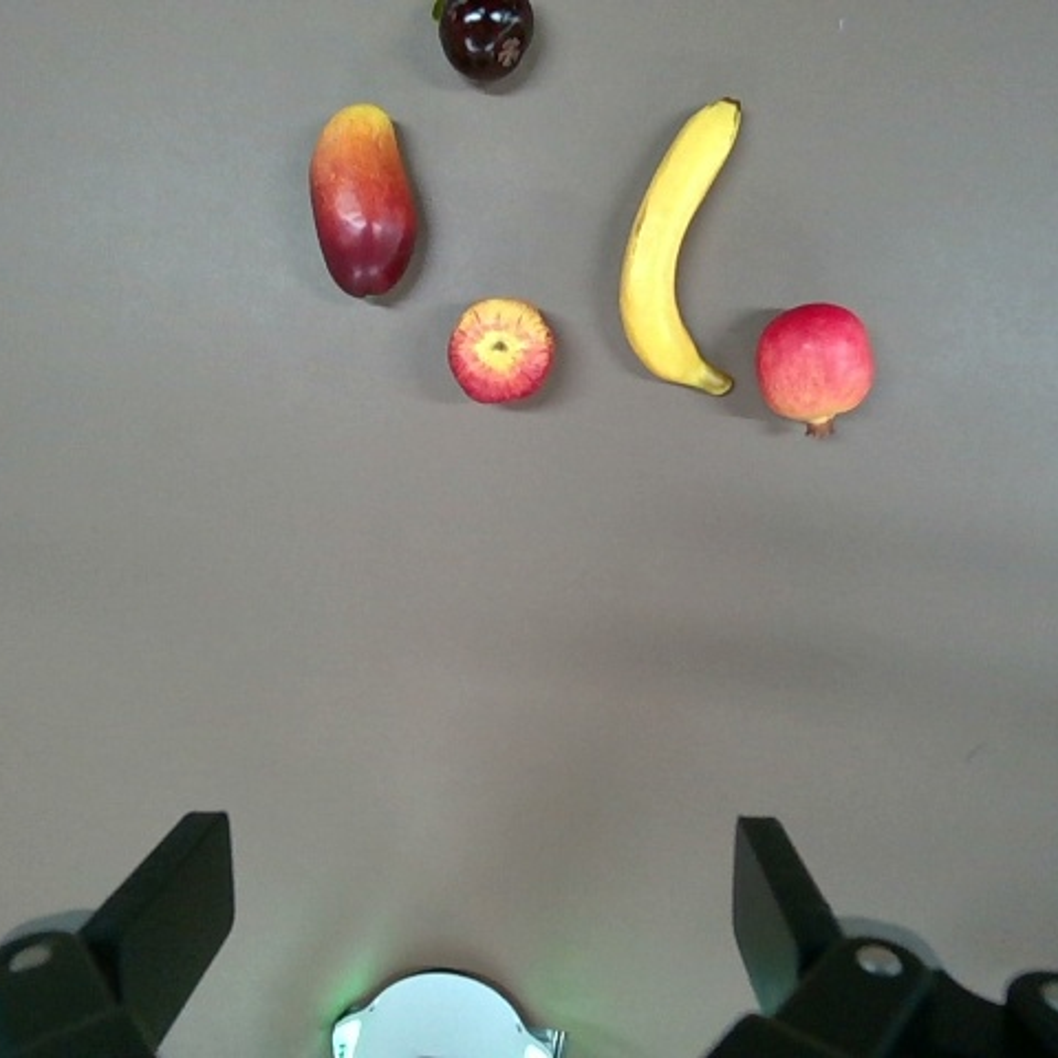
the location of the pomegranate near (816, 351) relative to the apple near (501, 340), in camera left/right, up/down, forward/back: 0.200 meters to the right, 0.010 meters down and 0.015 meters back
compared to the banana near (653, 325), the pomegranate near (816, 351) is more to the right in this shot.
